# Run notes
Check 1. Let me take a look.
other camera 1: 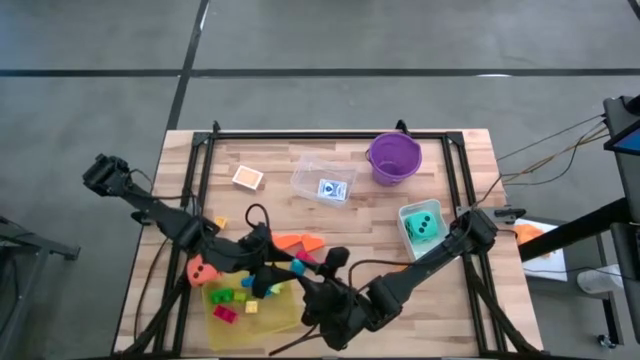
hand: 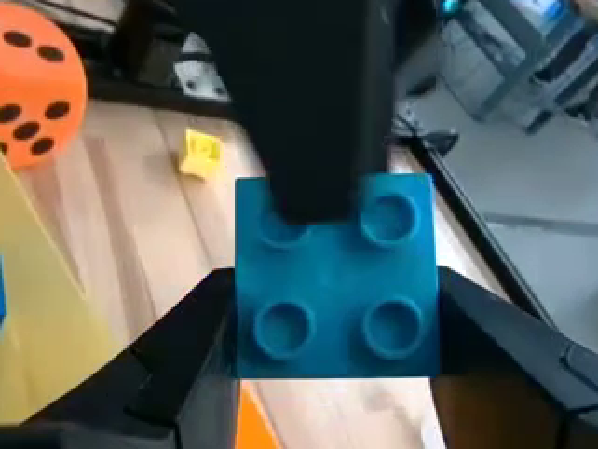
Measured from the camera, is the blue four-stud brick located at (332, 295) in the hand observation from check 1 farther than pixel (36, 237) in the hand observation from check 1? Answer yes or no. No.
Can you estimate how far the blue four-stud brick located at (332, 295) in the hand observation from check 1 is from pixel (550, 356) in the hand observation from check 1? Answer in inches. About 1.2 in.
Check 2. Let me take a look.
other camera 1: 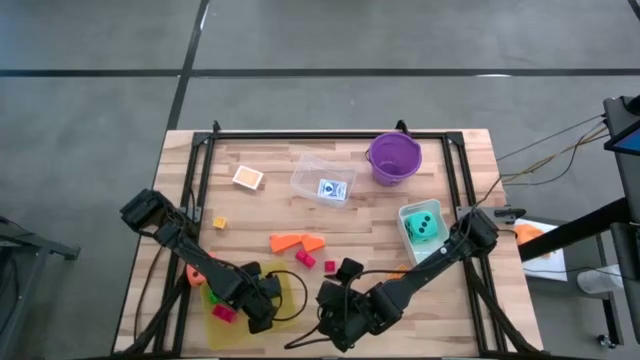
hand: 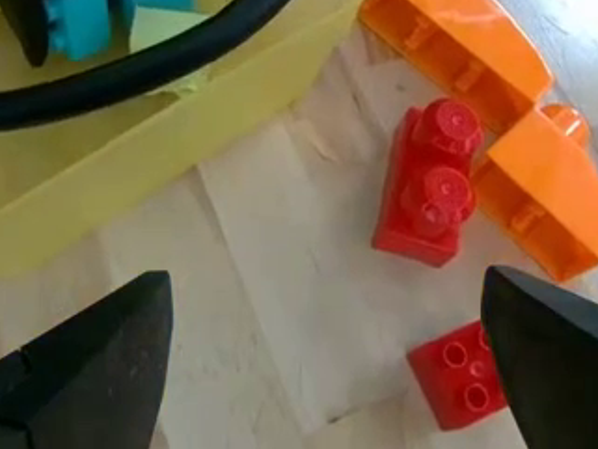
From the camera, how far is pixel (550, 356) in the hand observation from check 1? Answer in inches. About 2.9 in.
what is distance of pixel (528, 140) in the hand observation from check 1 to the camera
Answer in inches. About 151.5 in.
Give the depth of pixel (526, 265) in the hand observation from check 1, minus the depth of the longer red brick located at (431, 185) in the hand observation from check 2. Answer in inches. 98.8 in.
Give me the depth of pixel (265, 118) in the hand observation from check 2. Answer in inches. About 10.5 in.
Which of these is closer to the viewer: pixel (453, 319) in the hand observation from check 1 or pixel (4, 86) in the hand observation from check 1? Pixel (453, 319) in the hand observation from check 1.
